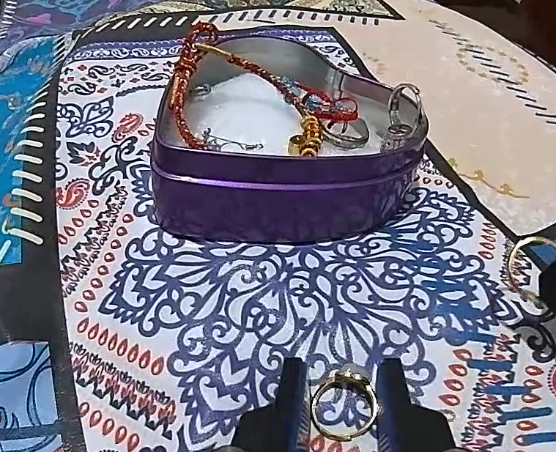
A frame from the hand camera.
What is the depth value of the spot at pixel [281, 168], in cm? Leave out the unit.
13.1

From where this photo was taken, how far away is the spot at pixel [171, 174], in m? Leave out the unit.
0.133

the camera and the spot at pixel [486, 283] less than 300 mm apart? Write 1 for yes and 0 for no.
1

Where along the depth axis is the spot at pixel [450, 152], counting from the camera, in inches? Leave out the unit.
7.8

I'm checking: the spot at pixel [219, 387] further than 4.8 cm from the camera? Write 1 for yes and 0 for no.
1

